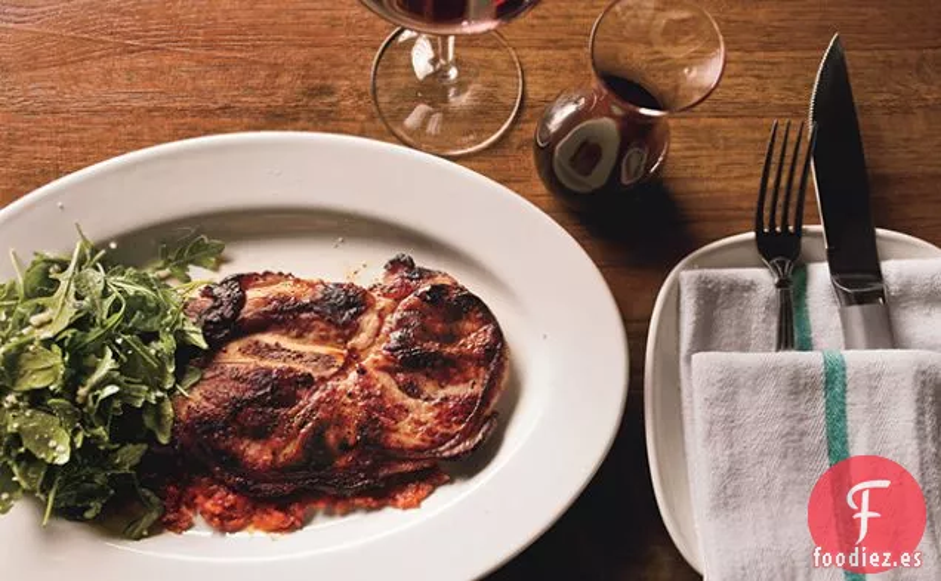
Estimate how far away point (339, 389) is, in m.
0.503
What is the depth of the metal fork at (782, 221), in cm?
52.4
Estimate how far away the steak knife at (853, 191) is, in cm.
53.1
